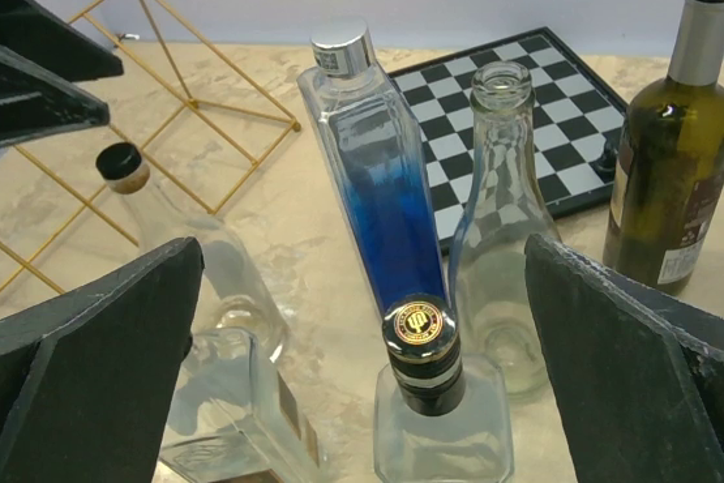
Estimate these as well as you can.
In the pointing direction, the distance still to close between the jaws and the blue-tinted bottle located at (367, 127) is 168 mm.
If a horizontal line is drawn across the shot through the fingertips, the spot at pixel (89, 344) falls below it.
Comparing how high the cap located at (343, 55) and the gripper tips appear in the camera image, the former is higher.
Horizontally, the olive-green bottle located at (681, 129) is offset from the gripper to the right.
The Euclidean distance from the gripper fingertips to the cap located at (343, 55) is 189 mm.
